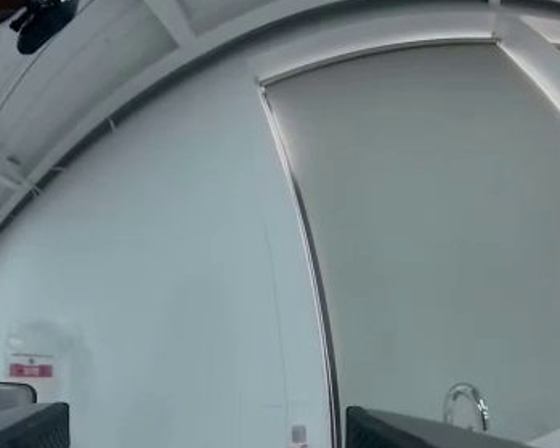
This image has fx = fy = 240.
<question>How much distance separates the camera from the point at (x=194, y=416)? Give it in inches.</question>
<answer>Around 21 in.</answer>
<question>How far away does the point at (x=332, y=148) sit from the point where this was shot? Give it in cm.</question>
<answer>Estimated at 113 cm.</answer>
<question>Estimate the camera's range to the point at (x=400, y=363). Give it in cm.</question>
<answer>67 cm from the camera.</answer>
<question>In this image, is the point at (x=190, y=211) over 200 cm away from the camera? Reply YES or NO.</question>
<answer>NO</answer>
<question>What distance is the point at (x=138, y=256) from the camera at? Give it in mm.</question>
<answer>It's roughly 903 mm from the lens.</answer>
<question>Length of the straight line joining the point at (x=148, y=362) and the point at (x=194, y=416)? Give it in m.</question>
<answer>~0.27 m</answer>
